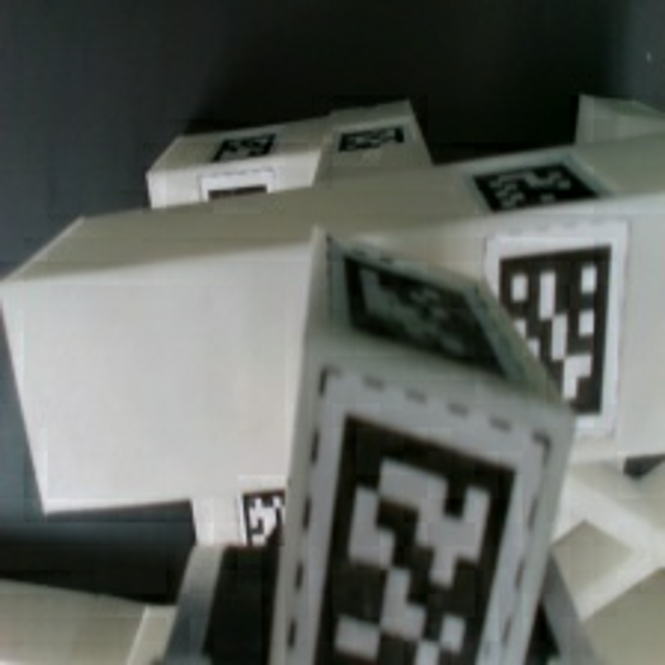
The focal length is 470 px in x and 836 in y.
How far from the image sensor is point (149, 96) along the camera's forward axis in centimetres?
18.3

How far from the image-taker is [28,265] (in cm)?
9.8

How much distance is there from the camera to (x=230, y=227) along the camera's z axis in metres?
0.099

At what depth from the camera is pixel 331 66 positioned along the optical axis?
17.7 cm

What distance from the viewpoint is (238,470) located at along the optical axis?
9.8 centimetres

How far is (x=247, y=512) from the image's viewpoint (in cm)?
18.3

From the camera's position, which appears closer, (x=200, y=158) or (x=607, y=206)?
(x=607, y=206)

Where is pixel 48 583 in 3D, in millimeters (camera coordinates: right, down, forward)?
(-142, 71, 231)

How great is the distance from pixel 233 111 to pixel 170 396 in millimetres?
103

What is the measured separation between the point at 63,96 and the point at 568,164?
0.181 m

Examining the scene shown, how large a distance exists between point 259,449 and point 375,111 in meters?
0.100

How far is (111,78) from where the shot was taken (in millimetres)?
183

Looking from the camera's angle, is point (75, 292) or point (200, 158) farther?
point (200, 158)

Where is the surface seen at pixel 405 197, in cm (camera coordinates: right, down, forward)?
(1.4, -1.5, 9.9)

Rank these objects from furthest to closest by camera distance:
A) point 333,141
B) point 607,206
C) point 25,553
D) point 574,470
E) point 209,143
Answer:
point 25,553, point 209,143, point 333,141, point 574,470, point 607,206

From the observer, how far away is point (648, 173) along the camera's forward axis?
90mm

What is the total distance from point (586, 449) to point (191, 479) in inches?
3.17

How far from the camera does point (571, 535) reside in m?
0.119

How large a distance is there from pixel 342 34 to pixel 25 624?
20.5 centimetres

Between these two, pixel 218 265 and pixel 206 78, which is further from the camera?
pixel 206 78

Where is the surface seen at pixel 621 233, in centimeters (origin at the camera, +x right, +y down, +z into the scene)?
(5.1, -0.9, 8.4)

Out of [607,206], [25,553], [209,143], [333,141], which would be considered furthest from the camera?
[25,553]

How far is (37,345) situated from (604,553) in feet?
0.419
